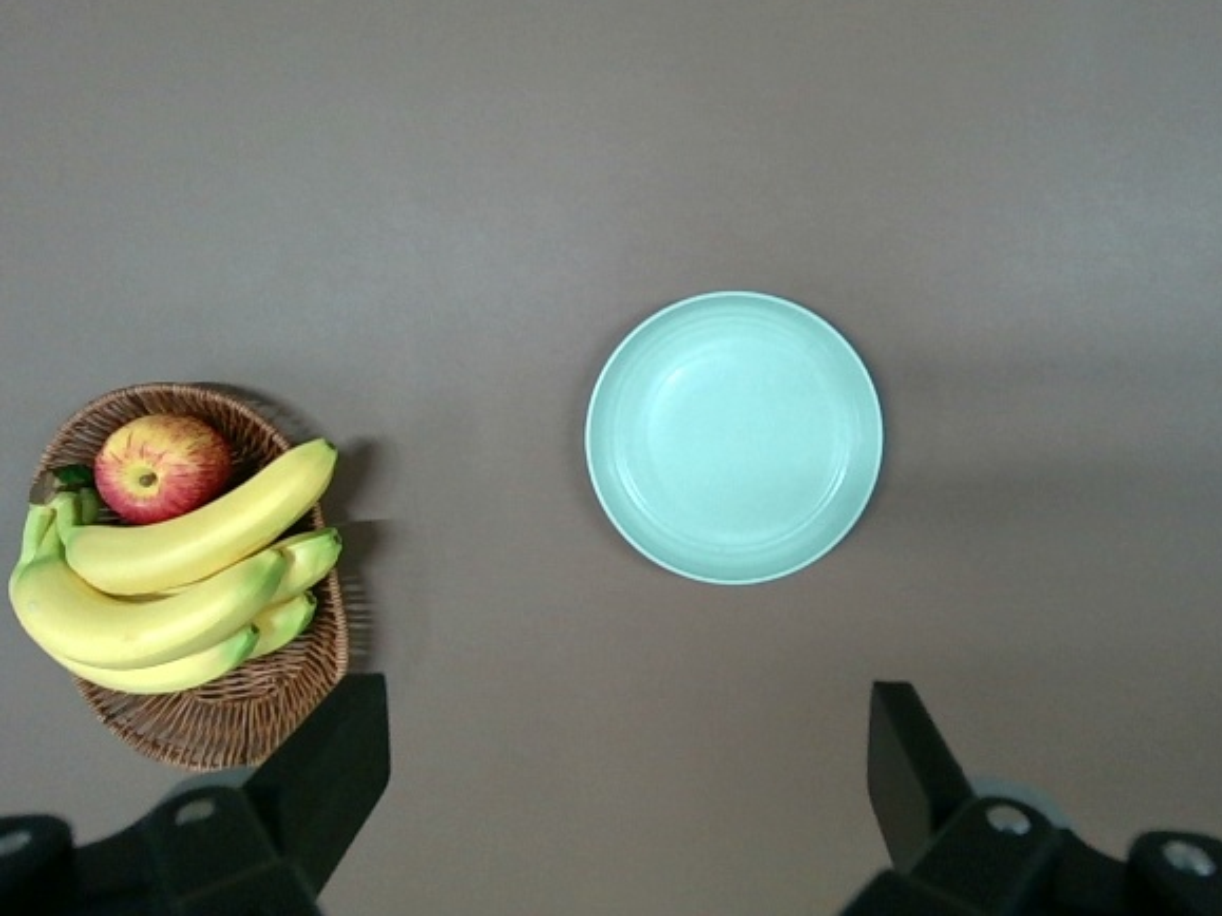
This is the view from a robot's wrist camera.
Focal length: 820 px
Query: teleop here, will the pale green plate fit between the pads at 30 cm open? Format: JSON
Result: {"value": true}
Query: Depth estimate for the pale green plate, please. (in cm) Format: JSON
Result: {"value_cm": 56.7}
